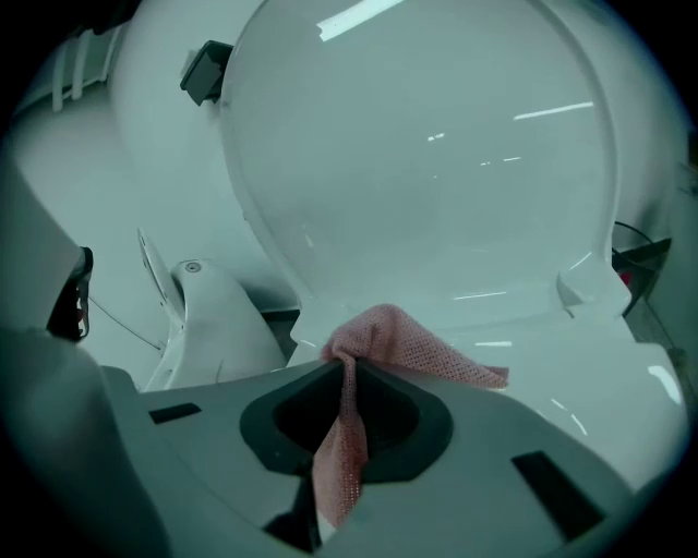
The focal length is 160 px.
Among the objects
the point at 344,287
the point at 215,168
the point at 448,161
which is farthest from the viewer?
the point at 215,168

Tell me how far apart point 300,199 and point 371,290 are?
0.376 ft

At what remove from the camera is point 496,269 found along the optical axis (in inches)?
4.43

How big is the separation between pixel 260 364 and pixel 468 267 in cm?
66.4

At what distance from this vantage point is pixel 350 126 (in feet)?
0.326

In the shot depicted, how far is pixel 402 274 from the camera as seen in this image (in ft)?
0.495

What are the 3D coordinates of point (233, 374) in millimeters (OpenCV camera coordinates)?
(-372, 309, 420)

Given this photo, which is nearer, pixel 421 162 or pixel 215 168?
pixel 421 162

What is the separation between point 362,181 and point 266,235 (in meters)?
0.120

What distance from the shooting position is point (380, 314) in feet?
0.382

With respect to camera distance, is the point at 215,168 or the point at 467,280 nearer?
the point at 467,280

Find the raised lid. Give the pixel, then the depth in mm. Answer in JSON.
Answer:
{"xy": [436, 164], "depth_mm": 95}

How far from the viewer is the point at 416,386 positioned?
0.066 meters

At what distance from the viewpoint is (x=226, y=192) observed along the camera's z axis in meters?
0.496

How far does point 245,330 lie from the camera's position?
503 millimetres

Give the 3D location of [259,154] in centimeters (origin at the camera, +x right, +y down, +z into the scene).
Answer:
(-9.0, -12.4, 12.9)

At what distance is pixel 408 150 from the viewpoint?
0.097 meters

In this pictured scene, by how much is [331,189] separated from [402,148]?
66 mm
